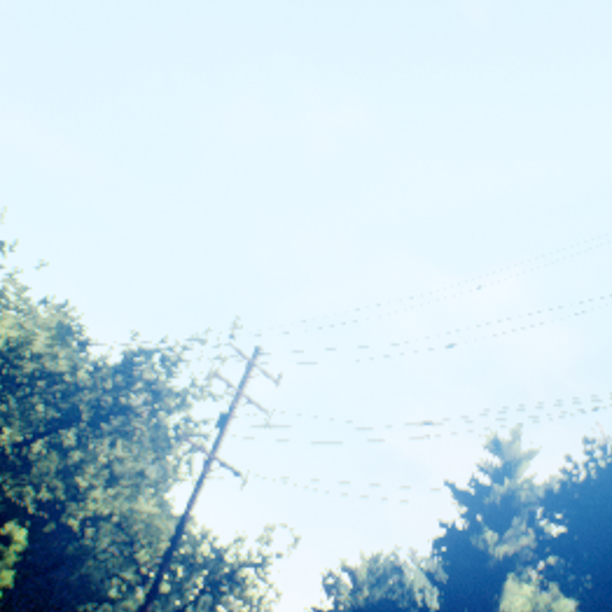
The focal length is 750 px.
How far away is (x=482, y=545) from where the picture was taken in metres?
42.8

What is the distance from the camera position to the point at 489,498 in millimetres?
45949

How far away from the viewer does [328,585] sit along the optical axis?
6868 cm

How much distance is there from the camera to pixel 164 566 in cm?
1757

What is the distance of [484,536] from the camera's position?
43.6m

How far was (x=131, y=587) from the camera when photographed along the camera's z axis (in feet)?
282

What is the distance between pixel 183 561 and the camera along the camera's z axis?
63.4m

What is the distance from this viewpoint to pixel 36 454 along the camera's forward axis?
7500 cm

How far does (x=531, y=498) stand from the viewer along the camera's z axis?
45393 millimetres
